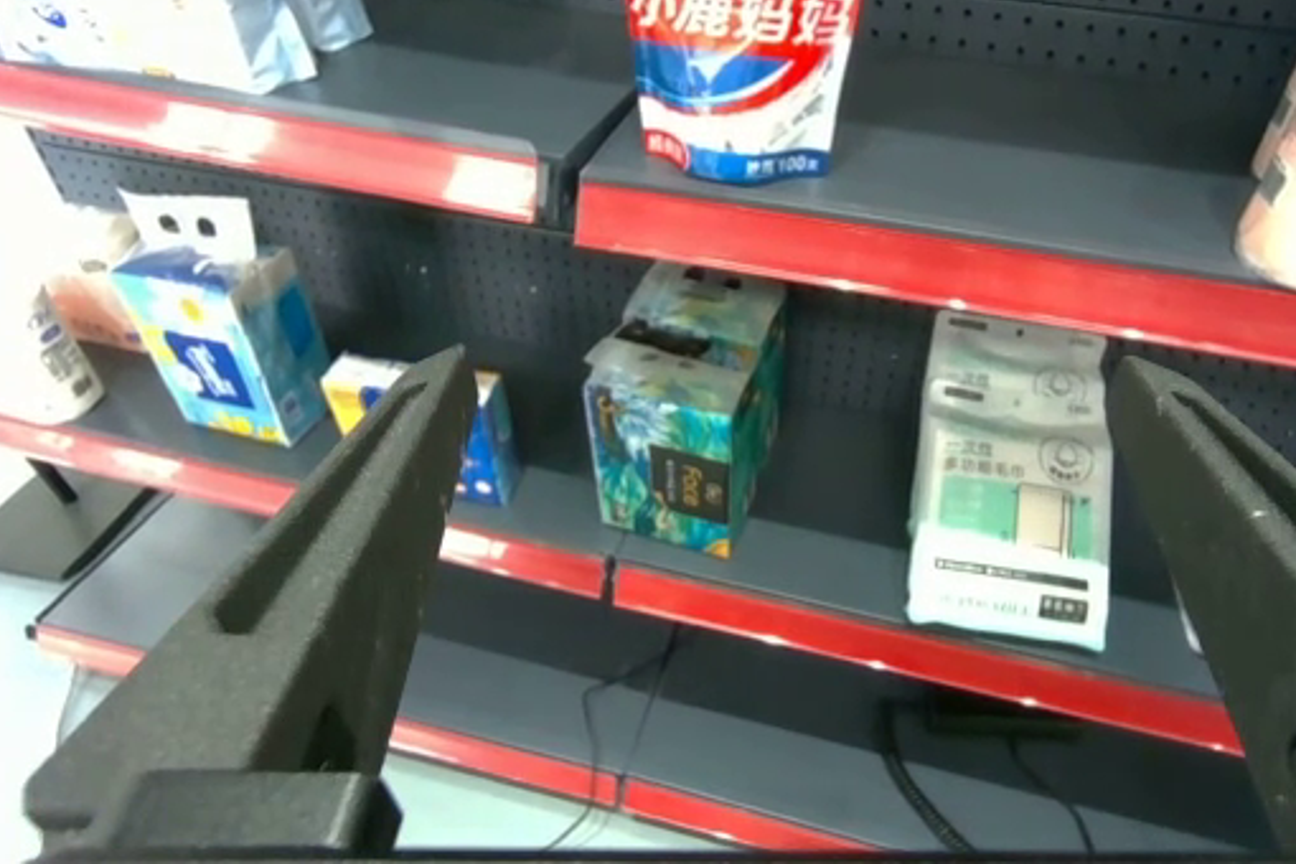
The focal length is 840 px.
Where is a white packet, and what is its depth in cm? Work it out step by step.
Pixel: (1012, 481)
Edge pixels: (917, 469), (1111, 491)
Apparent size = √((1111 − 917)² + (491 − 469)²) = 195 px
True size ≈ 17.6 cm
Depth = focal length × true size ÷ apparent size = 840 × 17.6 ÷ 195 = 75.8 cm
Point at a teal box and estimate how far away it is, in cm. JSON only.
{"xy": [679, 407], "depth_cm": 67.3}
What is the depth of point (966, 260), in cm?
49.3
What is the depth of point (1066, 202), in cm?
52.5
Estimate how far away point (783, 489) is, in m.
0.856
